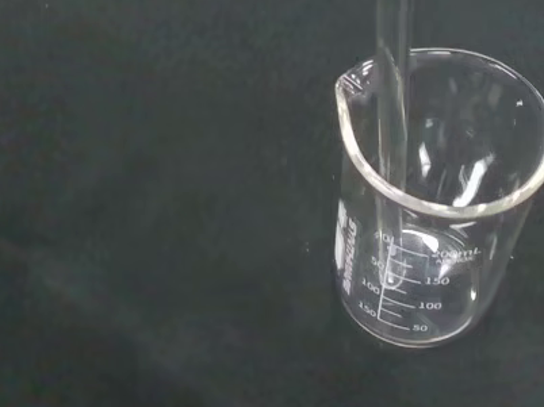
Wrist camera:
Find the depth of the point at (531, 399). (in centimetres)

Around 30.3cm.

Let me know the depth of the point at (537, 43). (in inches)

16.1in.

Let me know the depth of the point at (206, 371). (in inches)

Depth: 12.3in.

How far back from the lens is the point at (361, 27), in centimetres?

The depth is 41.8cm.

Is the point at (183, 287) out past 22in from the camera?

no

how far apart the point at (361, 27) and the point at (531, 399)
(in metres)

Approximately 0.205m.

